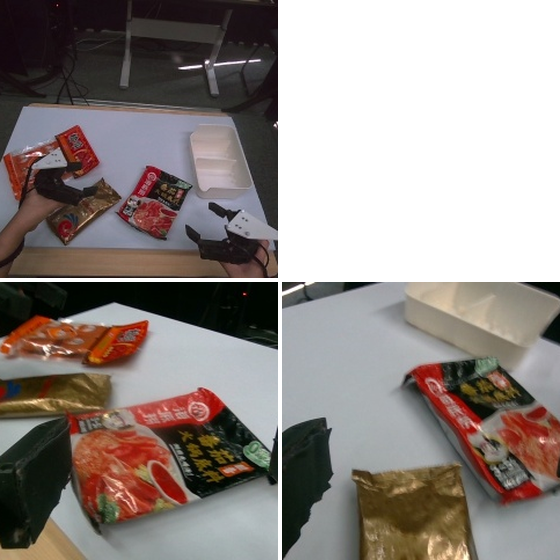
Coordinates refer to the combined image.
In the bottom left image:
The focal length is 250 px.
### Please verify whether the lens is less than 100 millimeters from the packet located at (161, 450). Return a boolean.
False

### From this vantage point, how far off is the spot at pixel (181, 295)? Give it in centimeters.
146.3

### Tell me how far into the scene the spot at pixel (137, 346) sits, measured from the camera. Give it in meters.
0.473

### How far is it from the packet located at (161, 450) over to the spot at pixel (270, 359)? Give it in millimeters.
338

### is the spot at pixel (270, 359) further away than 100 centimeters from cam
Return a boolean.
False

